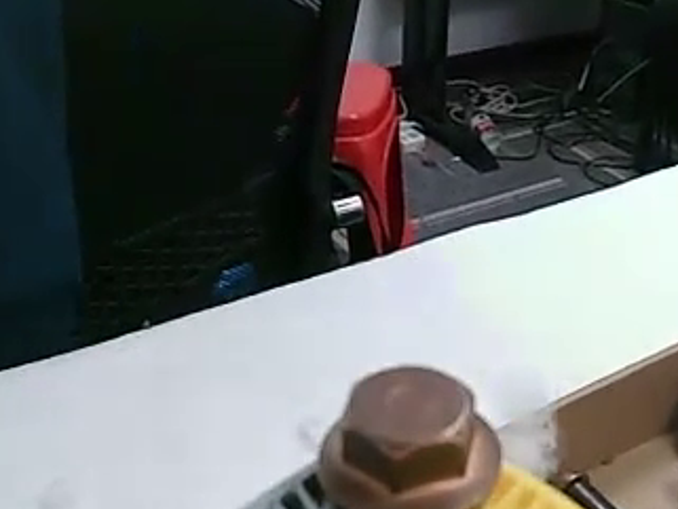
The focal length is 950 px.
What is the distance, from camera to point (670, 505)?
0.41 m

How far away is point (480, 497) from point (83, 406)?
41.1 cm

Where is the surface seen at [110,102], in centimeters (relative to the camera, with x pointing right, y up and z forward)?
(-14.2, 9.6, 62.7)

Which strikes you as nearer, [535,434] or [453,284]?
[535,434]

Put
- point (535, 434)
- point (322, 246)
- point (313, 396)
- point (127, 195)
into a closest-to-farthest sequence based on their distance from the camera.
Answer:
point (535, 434) < point (313, 396) < point (127, 195) < point (322, 246)

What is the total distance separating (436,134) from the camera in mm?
2449

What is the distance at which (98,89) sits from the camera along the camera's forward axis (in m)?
0.61

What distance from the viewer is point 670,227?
626 millimetres

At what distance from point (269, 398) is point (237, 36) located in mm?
292

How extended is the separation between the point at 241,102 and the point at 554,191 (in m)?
1.56

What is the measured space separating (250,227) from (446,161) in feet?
5.05

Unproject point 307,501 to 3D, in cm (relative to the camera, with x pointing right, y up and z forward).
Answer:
(-0.3, -2.7, 10.6)

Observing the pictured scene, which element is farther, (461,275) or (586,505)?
(461,275)

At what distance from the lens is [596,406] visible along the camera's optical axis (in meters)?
0.40

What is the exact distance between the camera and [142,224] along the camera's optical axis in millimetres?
742

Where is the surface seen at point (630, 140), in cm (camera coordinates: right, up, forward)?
(75.0, 29.6, 239.3)

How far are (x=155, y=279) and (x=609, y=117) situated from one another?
196.6 cm

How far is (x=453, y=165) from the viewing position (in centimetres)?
230.3

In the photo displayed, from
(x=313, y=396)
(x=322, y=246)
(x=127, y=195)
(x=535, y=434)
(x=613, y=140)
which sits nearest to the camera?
(x=535, y=434)

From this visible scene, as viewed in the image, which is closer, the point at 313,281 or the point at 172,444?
the point at 172,444

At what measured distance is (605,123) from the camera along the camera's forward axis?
2.48 metres

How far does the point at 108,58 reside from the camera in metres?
0.60

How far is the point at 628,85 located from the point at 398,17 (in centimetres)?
64.8
